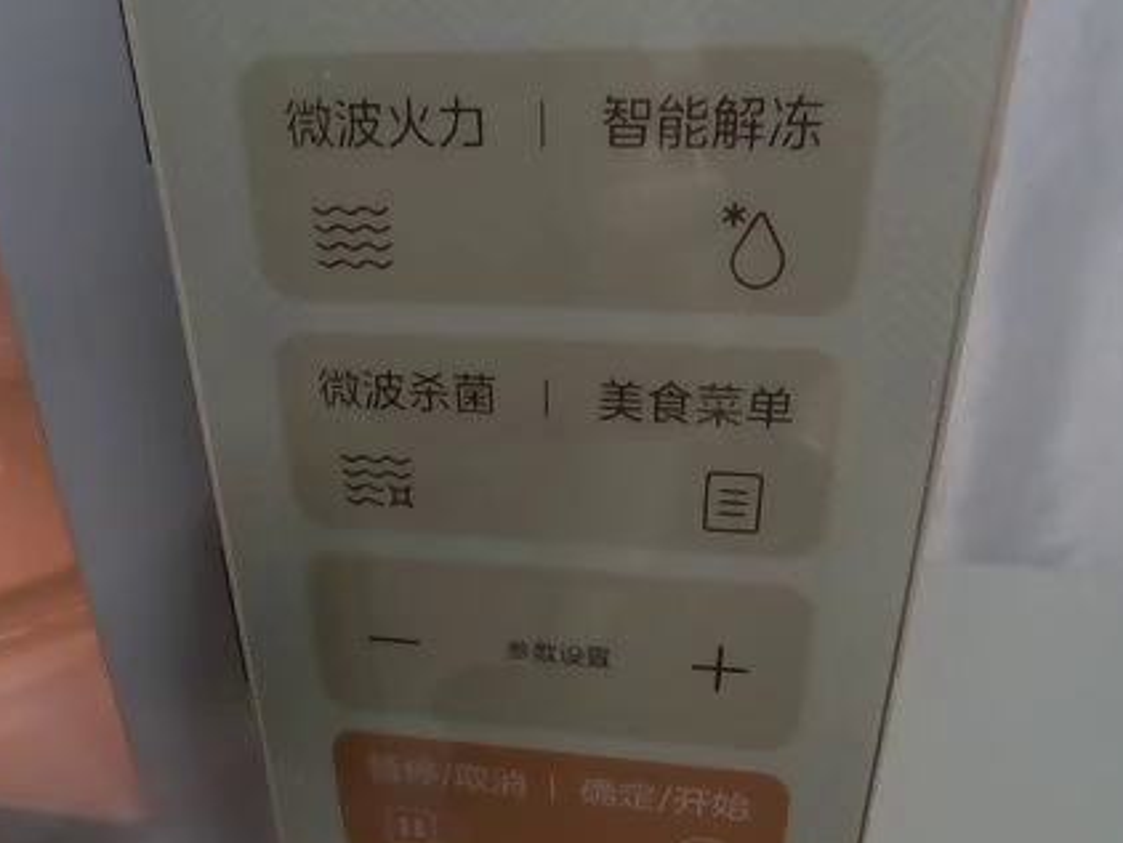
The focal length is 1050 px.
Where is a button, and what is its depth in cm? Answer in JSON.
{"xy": [666, 836], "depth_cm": 13.4}
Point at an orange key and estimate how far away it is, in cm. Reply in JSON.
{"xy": [562, 825], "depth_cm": 13.7}
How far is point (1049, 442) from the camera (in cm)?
42.4
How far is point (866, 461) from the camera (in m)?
0.104
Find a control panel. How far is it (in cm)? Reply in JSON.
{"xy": [562, 466], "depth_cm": 11.0}
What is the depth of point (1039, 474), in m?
0.432
